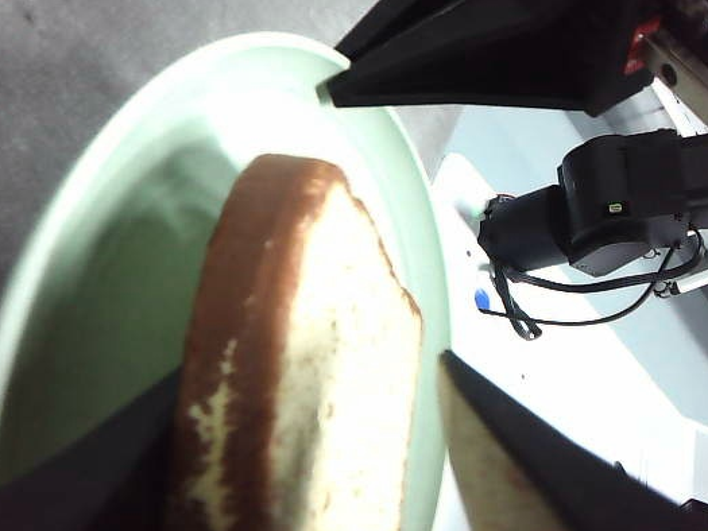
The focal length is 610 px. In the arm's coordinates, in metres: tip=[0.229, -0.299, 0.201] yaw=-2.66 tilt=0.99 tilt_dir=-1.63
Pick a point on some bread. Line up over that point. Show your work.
Bread: pixel (301, 356)
Going straight down, the gripper lands at: (329, 370)
Gap right in the picture ≈ -0.022 m
Gap up in the picture ≈ -0.005 m (measured parallel to the ground, though from here the point appears above the landing spot)
Picture right, in the arm's axes = (cos(yaw), sin(yaw)) = (cos(-2.66), sin(-2.66)) = (-0.886, -0.463)
Picture up, in the arm's axes = (-sin(yaw), cos(yaw)) = (0.463, -0.886)
Move = gap right · picture right + gap up · picture up = -0.022 · (-0.886, -0.463) + (-0.005) · (0.463, -0.886) = (0.017, 0.015) m
Target = tip + move = (0.229, -0.299) + (0.017, 0.015) = (0.246, -0.284) m
Length of the move = √(0.017² + 0.015²) = 0.023 m
Lined up to begin with (within 0.02 m)? 0.023 ≥ 0.02, so no
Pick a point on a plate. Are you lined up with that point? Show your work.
Plate: pixel (138, 262)
Going straight down, the gripper lands at: (329, 370)
Gap right in the picture ≈ -0.031 m
Gap up in the picture ≈ 0.024 m
Picture right, in the arm's axes = (cos(yaw), sin(yaw)) = (cos(-2.66), sin(-2.66)) = (-0.886, -0.463)
Picture up, in the arm's axes = (-sin(yaw), cos(yaw)) = (0.463, -0.886)
Move = gap right · picture right + gap up · picture up = -0.031 · (-0.886, -0.463) + 0.024 · (0.463, -0.886) = (0.039, -0.007) m
Target = tip + move = (0.229, -0.299) + (0.039, -0.007) = (0.268, -0.306) m
Length of the move = √(0.039² + (-0.007)²) = 0.040 m
Lined up (within 0.02 m)? 0.040 ≥ 0.02, so no
